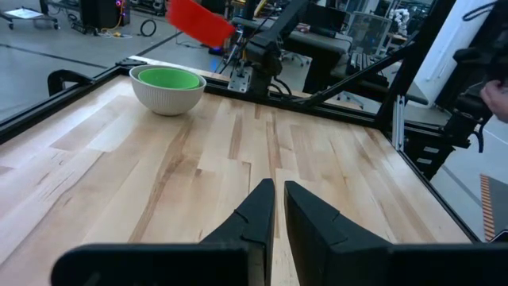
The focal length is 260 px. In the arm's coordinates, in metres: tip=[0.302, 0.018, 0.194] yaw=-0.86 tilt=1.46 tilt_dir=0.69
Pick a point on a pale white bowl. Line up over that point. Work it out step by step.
Pale white bowl: pixel (168, 102)
Going straight down, the gripper lands: below the picture
Error right in the picture: about -0.158 m
Error up in the picture: about 0.380 m
Picture right, in the arm's axes = (cos(yaw), sin(yaw)) = (cos(-0.86), sin(-0.86)) = (0.652, -0.758)
Picture up, in the arm's axes = (-sin(yaw), cos(yaw)) = (0.758, 0.652)
Move = error right * picture right + error up * picture up = -0.158 * (0.652, -0.758) + 0.380 * (0.758, 0.652) = (0.185, 0.368) m
Goal = tip + move = (0.302, 0.018) + (0.185, 0.368) = (0.487, 0.386) m
Length of the move = sqrt(0.185^2 + 0.368^2) = 0.412 m
Lined up before the move (within 0.02 m)? 0.412 >= 0.02, so no
